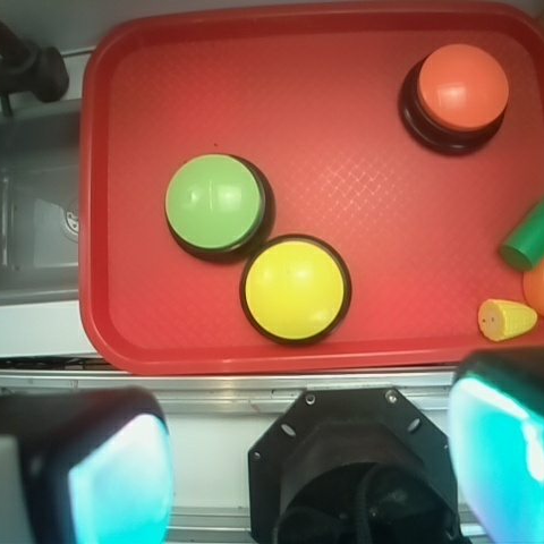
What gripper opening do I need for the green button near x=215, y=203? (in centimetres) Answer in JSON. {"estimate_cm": 7}
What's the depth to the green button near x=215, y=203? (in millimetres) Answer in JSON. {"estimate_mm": 277}
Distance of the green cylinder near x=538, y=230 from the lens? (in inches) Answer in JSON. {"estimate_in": 11}
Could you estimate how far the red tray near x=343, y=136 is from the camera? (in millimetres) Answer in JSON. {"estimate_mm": 310}
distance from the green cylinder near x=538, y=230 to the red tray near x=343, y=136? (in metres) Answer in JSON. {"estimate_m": 0.17}
